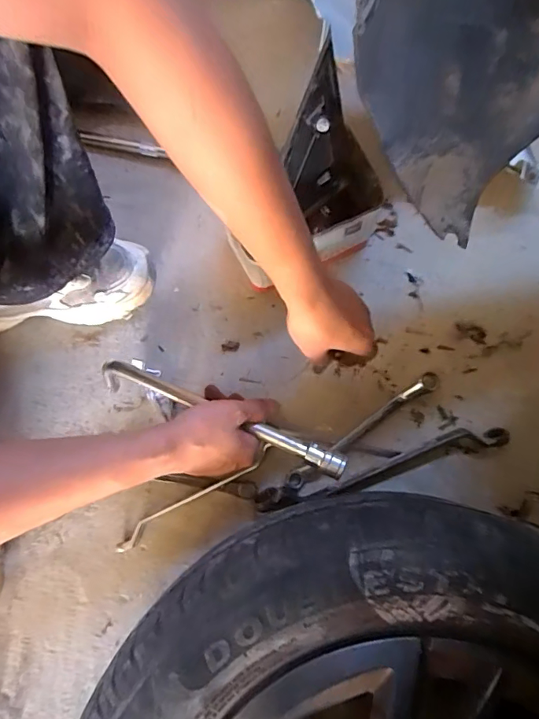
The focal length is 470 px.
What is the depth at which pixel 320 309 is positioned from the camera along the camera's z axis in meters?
0.389

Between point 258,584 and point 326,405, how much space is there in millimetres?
251

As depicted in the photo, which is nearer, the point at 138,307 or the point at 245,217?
the point at 245,217

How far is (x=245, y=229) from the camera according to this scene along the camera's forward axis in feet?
1.106

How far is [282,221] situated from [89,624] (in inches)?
19.48

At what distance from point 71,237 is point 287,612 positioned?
15.16 inches

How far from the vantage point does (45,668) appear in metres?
0.532

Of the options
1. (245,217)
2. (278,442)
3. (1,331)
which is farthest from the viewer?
(1,331)

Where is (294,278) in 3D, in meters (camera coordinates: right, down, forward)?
(0.019, -0.061, 0.358)

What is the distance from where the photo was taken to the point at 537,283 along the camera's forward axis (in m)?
0.614

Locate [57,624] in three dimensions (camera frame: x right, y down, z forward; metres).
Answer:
(-0.242, 0.302, 0.540)

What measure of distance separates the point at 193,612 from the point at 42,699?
0.980ft

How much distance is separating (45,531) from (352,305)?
17.27 inches

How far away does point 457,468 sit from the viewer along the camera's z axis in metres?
0.564

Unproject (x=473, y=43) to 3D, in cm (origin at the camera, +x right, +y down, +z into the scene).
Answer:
(14.1, -21.8, 32.6)

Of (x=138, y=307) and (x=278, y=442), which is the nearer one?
(x=278, y=442)

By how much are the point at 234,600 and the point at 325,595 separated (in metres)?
0.071

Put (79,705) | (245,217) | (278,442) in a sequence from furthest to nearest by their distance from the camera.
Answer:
(79,705) > (278,442) > (245,217)

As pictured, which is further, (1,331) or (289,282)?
(1,331)

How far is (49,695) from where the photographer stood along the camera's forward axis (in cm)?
52.6

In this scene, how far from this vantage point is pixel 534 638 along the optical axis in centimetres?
36.3

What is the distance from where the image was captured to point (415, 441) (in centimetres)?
56.7

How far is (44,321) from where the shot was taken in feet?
1.973
